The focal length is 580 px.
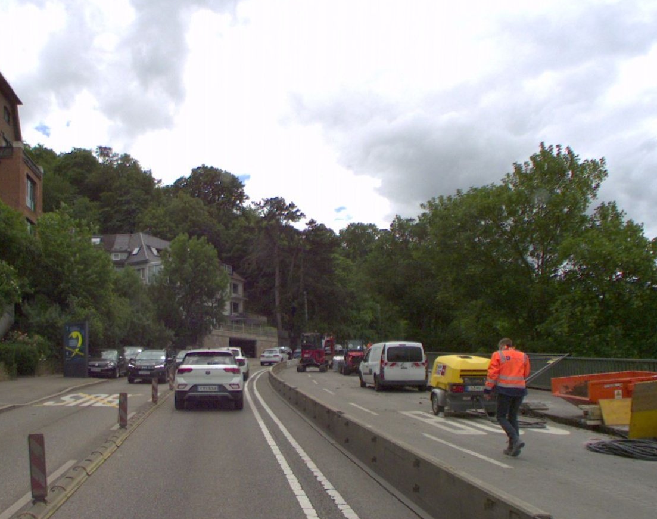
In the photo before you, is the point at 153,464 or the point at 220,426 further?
the point at 220,426

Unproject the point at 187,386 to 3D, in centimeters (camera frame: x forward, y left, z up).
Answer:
(1322, 340, -298)

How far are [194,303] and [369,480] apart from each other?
52.8 m

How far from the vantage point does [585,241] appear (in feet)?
72.1

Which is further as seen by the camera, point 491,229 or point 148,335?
point 148,335

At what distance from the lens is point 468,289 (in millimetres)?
26625

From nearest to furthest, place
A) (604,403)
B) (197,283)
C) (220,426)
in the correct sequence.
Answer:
(220,426) → (604,403) → (197,283)

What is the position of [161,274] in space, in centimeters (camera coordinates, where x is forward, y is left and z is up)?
(5887, 1775, -145)

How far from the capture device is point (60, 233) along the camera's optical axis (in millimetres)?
31908

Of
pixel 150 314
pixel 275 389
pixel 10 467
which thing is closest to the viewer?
pixel 10 467

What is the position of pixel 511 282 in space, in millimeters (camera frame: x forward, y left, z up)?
(24741, -6722, -1051)

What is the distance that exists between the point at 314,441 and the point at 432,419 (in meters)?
4.53

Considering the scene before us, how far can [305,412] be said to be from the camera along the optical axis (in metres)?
13.0

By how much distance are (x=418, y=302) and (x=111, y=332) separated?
104 feet

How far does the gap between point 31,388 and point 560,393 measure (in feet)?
50.6

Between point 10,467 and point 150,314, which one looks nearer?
point 10,467

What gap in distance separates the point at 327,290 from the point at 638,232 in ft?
198

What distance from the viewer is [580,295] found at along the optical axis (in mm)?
22003

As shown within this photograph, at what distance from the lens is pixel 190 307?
55688 mm

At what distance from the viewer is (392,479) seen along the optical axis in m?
6.47

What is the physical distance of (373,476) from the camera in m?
6.84

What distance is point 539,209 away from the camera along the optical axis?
24751 millimetres

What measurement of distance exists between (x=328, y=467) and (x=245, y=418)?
5.60m
